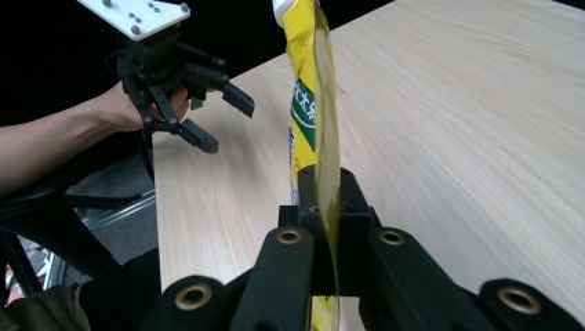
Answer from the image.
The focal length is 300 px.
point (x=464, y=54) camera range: 15 inches
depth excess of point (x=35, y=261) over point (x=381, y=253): 49 inches
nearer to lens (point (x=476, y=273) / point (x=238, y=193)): Point (x=476, y=273)
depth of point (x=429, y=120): 13 inches
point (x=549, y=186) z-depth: 10 inches
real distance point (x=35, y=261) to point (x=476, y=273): 67 inches
